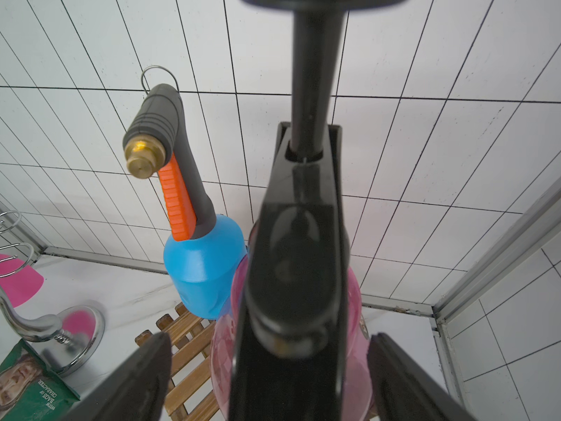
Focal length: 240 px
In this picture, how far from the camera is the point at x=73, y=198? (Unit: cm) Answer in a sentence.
The depth of the point at x=73, y=198 is 56.1 centimeters.
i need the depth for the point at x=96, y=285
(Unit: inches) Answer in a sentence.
Seen from the camera, the point at x=96, y=285 lies at a depth of 24.9 inches.
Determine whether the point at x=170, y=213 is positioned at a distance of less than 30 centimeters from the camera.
Yes.
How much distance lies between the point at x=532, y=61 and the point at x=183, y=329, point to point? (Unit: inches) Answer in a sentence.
The point at x=532, y=61 and the point at x=183, y=329 are 22.7 inches apart.
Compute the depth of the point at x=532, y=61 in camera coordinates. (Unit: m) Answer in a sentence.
Relative to the camera, the point at x=532, y=61 sits at a depth of 0.261 meters.
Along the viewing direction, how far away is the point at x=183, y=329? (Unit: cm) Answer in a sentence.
The range from the camera to the point at x=183, y=329 is 40.9 centimeters.
